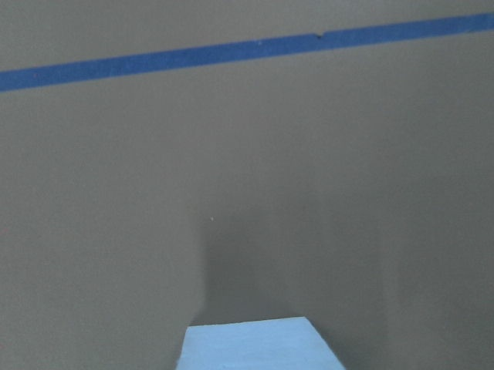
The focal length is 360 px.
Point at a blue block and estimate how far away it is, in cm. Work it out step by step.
Location: (282, 343)
Edge pixels: (184, 343), (325, 343)
Span in the image = 325 - 184 = 141 px
True span ≈ 6.1 cm
Depth = focal length · true span / span in the image = 360 · 6.1 / 141 = 15.6 cm
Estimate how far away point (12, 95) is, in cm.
17.8
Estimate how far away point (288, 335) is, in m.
0.159
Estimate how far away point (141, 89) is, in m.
0.182
